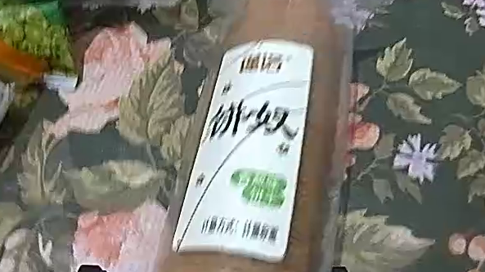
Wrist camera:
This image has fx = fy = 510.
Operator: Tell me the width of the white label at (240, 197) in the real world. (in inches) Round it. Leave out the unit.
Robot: 1
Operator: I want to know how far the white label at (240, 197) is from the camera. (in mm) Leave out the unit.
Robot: 105
